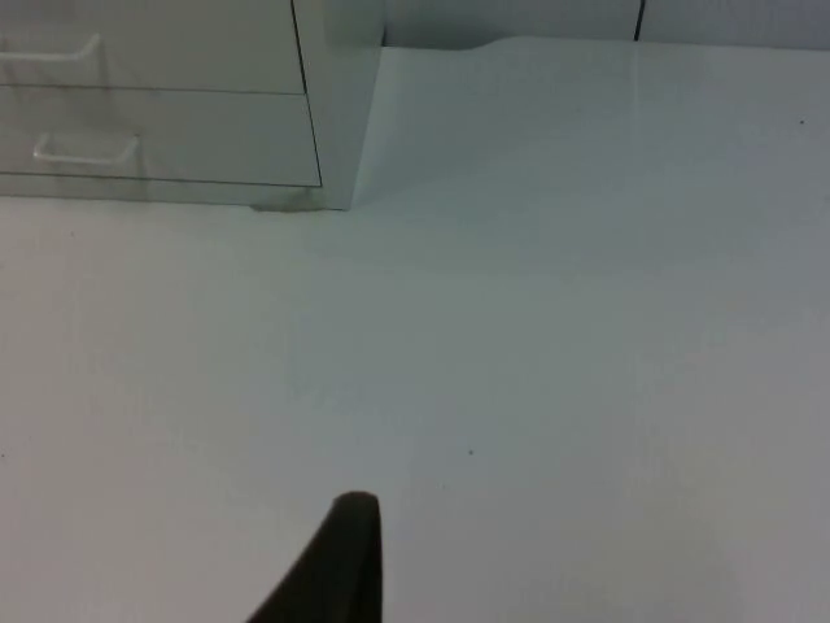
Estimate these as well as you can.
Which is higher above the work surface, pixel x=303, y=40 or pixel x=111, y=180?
pixel x=303, y=40

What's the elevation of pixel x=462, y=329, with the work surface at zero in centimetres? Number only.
0.0

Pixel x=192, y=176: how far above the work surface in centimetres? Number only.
2.9

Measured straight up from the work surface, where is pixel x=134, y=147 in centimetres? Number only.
5.5

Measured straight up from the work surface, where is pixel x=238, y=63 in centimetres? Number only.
11.9

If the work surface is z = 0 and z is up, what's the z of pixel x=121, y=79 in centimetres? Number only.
10.6

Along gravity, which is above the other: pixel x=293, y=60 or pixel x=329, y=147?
pixel x=293, y=60

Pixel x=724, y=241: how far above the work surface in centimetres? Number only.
0.0

